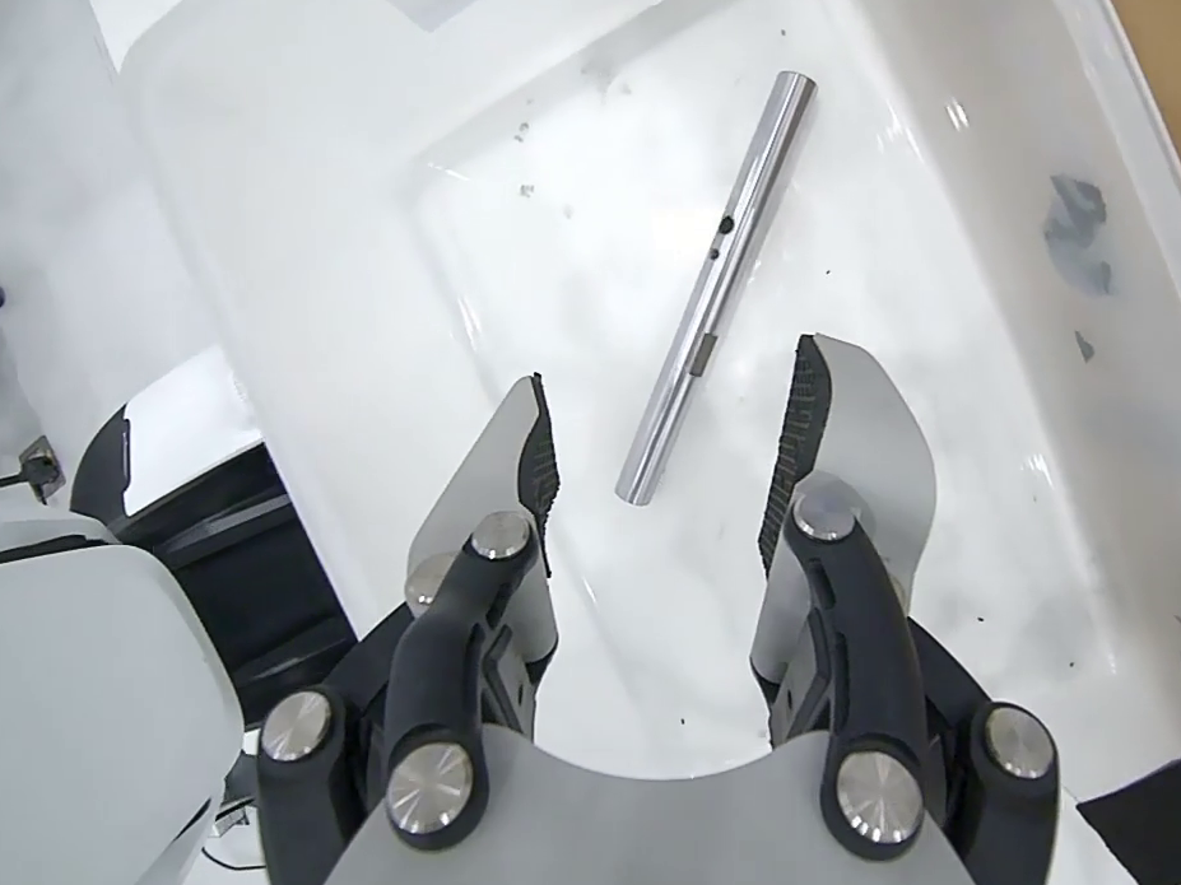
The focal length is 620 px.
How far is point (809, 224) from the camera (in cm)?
20.5
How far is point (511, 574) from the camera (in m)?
0.081
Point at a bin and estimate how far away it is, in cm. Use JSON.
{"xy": [1124, 138], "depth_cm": 10.2}
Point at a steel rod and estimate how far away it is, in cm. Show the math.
Location: (720, 278)
Endpoints: (629, 503), (799, 75)
Span in pixels = √((799 - 629)² + (503 - 75)²) = 461 px
Actual span ≈ 16.1 cm
Depth = focal length × actual span / span in pixels = 620 × 16.1 / 461 = 21.7 cm
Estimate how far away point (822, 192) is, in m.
0.203
